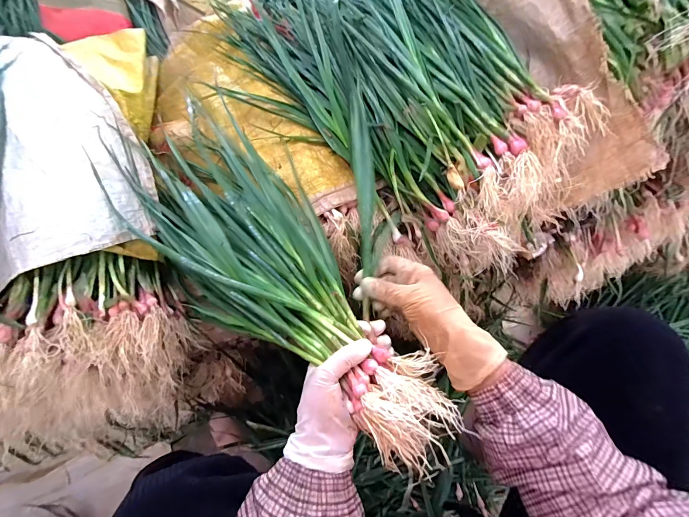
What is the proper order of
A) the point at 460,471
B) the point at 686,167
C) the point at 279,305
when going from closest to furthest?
the point at 279,305, the point at 686,167, the point at 460,471

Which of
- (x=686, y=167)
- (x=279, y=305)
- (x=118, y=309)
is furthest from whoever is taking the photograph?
(x=686, y=167)

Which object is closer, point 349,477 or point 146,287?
point 349,477

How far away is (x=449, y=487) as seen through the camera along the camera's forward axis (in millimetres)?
579

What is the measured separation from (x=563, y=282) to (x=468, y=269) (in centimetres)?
25.1

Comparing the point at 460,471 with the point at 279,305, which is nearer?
the point at 279,305

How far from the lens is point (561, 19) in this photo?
443 millimetres

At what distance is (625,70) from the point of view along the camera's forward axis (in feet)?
1.372

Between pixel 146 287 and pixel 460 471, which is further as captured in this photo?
pixel 460 471

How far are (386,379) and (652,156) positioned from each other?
403mm

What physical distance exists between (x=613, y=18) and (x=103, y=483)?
1260 mm

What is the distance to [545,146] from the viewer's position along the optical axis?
1.466 ft

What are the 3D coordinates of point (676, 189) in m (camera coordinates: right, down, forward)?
(0.516, -0.107, 0.524)

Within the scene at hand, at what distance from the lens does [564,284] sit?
2.122 ft

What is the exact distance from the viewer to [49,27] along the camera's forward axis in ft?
2.124

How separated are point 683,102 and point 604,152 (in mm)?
95

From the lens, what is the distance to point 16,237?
414mm

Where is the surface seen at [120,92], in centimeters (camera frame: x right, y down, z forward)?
(-37.2, -27.5, 56.0)

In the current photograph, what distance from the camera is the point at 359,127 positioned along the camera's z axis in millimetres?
471

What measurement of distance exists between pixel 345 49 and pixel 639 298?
0.835 metres

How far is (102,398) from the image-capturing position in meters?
0.435

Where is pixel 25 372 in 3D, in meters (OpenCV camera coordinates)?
(-0.346, 0.124, 0.367)

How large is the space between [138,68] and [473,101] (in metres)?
0.582
